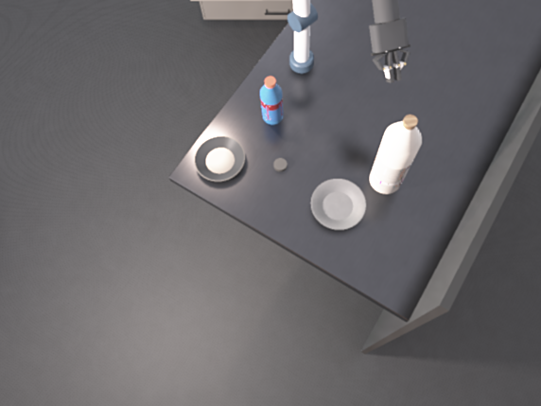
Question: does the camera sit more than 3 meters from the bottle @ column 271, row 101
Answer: No

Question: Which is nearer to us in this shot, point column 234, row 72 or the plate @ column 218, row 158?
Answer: The plate @ column 218, row 158

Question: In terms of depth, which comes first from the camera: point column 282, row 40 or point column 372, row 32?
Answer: Point column 372, row 32

